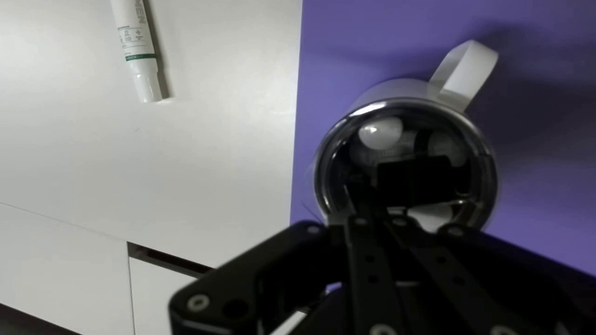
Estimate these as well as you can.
**The spot at 419,149 or pixel 47,287: which one is farther away from the camera?**
Farther: pixel 47,287

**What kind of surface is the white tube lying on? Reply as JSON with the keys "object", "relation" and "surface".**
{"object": "white tube", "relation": "on", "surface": "plain white surface"}

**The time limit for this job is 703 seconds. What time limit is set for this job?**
The time limit is 703 seconds.

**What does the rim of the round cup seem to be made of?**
It seems to be made of shiny metal.

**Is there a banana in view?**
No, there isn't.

